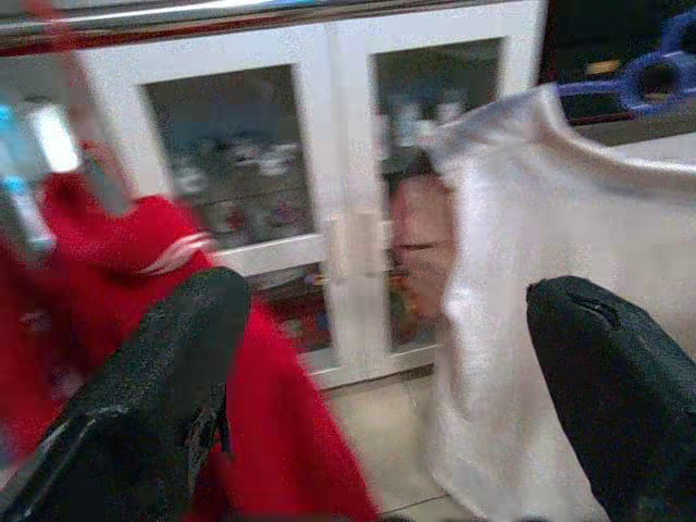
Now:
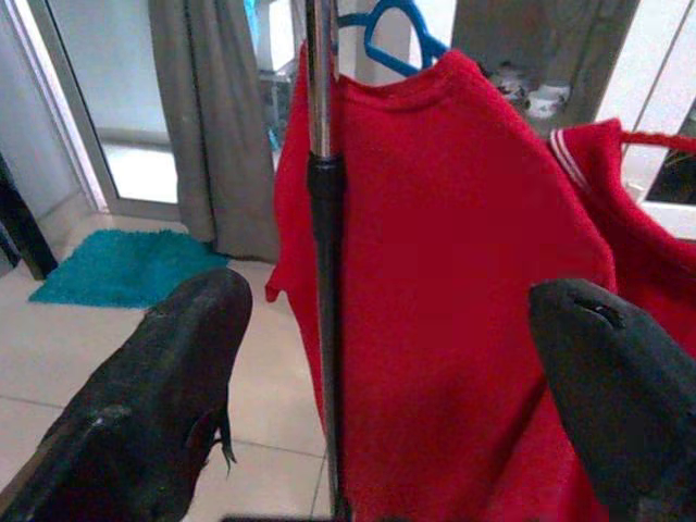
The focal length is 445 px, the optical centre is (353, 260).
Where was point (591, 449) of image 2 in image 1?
on the gripper
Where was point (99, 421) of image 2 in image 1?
on the gripper
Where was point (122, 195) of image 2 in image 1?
out of view
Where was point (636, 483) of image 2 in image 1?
on the gripper
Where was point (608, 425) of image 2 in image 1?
on the gripper
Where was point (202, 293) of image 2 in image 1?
on the gripper
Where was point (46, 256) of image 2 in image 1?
out of view
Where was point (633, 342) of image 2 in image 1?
on the gripper
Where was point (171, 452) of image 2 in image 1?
on the gripper
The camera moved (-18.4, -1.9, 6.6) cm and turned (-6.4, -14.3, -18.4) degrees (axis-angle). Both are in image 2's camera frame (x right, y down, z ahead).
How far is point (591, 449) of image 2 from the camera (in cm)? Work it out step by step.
Same point in image 1: it moves with the camera, so can't triangulate
Depth by eye ~ 7.8 cm
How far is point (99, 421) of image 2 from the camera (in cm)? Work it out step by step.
Same point in image 1: it moves with the camera, so can't triangulate
Depth by eye ~ 5.6 cm
